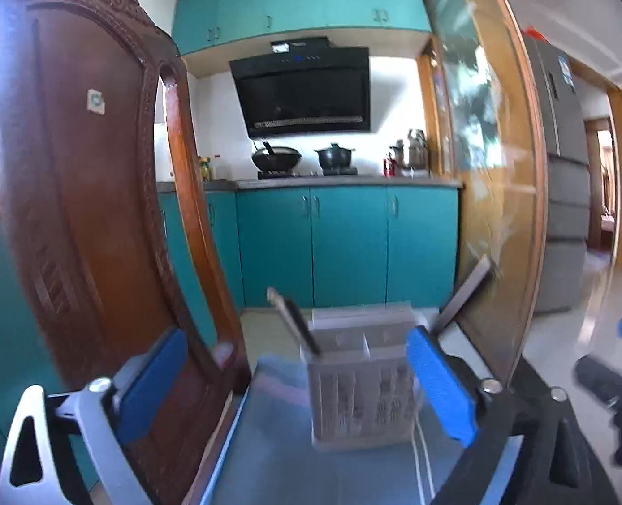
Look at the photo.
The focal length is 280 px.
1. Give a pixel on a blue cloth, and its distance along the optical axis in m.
(307, 477), 0.24 m
